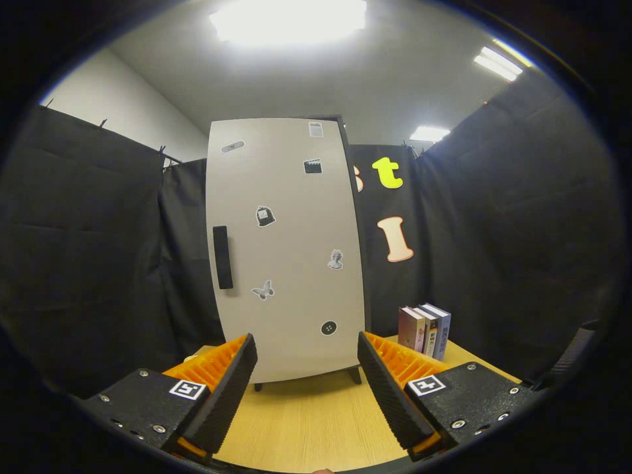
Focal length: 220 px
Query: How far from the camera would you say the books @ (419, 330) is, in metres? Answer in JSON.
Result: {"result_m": 0.562}
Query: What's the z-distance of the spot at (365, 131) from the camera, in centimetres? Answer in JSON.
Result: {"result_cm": 251.6}
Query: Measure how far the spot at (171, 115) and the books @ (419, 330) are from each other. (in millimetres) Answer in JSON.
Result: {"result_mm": 2491}
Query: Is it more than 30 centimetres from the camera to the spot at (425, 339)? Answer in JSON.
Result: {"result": true}
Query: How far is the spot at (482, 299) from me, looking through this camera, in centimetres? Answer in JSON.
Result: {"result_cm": 78.0}
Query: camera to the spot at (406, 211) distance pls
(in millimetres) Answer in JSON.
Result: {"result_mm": 1331}
